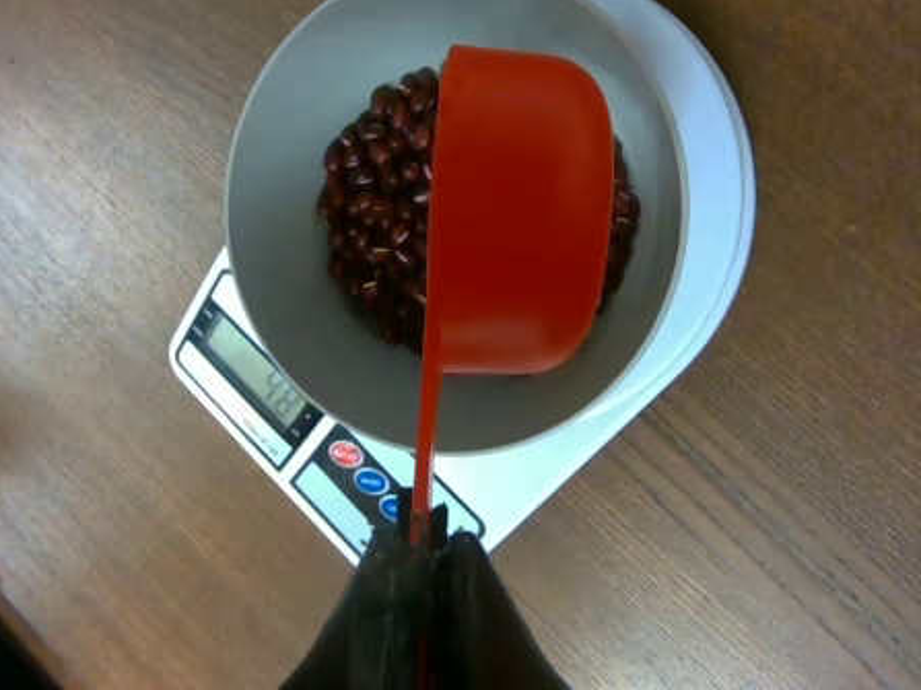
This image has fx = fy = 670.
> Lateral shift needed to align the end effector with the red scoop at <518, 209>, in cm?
Right 1.1 centimeters.
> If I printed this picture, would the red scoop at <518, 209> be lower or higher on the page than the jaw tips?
Higher.
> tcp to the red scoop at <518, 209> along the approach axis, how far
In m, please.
About 0.014 meters.
